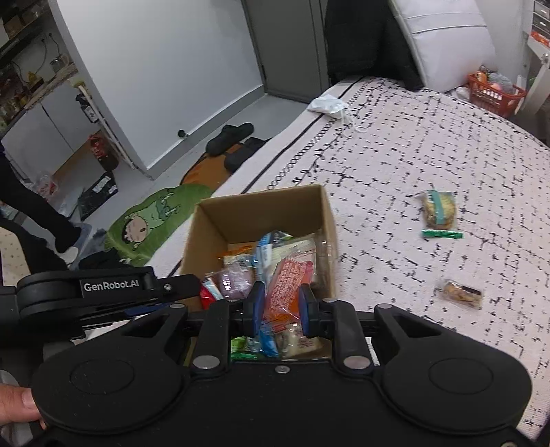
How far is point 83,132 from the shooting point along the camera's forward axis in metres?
1.631

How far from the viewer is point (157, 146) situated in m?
1.185

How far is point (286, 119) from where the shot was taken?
4.341ft

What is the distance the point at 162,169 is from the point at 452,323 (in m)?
1.379

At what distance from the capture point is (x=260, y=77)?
4.775 feet

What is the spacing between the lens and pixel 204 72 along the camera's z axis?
3.797 ft

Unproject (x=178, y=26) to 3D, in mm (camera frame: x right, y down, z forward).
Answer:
(-509, -974, 893)

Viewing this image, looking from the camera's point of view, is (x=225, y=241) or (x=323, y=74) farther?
(x=323, y=74)

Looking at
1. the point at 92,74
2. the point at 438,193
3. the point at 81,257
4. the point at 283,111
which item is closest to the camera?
the point at 438,193

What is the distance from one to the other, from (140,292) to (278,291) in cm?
7.8

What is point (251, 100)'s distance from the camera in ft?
4.911

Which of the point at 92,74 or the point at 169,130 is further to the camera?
the point at 169,130

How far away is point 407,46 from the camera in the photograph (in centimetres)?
43.2

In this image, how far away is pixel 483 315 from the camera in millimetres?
222

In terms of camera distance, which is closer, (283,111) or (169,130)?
(169,130)

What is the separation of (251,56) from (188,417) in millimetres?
1681

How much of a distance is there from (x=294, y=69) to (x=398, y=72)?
96.4cm

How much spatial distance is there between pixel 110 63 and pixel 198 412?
127.2cm

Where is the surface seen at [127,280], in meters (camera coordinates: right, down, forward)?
(-0.081, 0.029, 0.115)

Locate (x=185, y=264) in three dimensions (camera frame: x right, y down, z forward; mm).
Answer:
(-103, 41, 258)

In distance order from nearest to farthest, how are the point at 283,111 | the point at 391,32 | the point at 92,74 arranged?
the point at 391,32
the point at 92,74
the point at 283,111

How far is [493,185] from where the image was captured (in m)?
0.318

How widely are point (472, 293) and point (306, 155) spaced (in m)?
0.337
